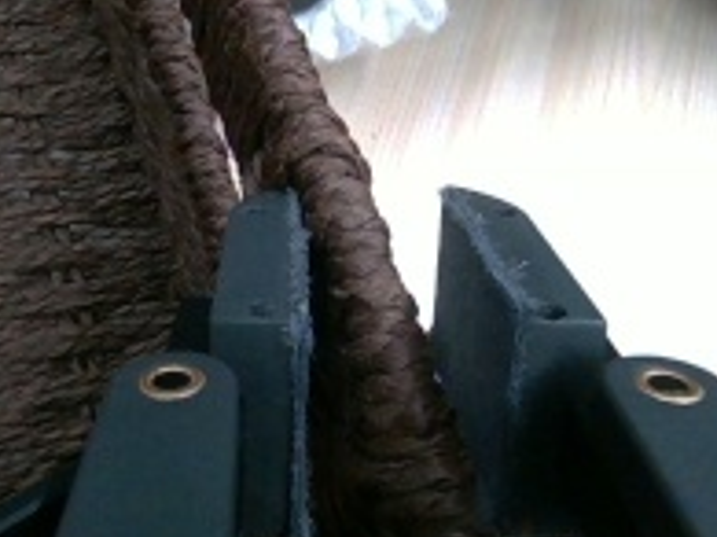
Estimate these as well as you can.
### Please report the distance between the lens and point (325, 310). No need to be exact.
Around 9 cm.

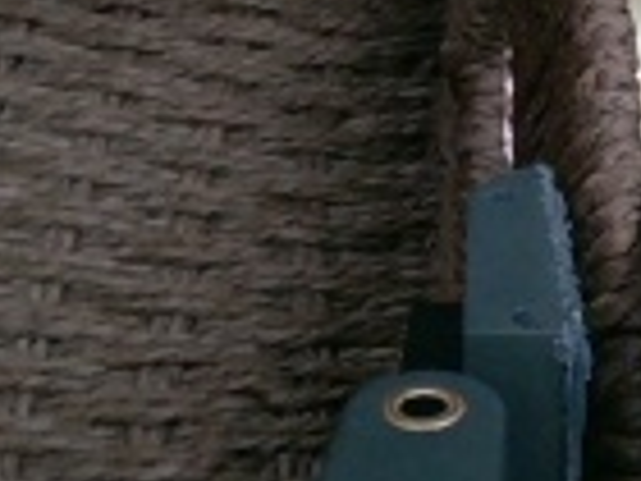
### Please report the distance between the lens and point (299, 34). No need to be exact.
Around 25 cm.

